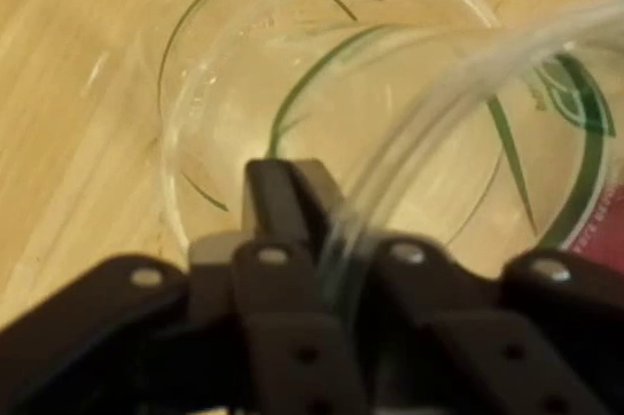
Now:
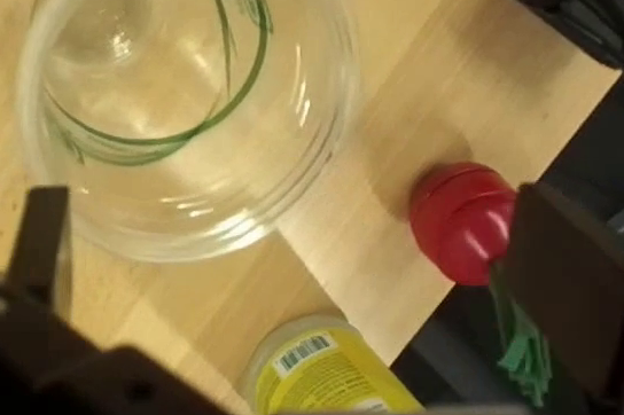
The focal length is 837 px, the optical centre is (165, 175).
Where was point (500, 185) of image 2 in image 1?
out of view
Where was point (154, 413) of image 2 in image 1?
on the gripper
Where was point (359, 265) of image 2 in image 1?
hidden
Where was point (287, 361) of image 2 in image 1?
hidden
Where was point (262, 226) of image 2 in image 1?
hidden
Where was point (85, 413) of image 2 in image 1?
on the gripper
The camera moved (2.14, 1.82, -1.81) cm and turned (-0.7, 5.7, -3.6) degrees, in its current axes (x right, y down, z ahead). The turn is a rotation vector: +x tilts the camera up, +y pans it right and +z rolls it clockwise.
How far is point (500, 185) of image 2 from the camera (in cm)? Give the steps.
Match in image 1: out of view, so can't triangulate
Depth by eye ≈ 39.8 cm
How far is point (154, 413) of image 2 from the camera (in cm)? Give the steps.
Match in image 1: it moves with the camera, so can't triangulate
Depth by eye ≈ 8.6 cm
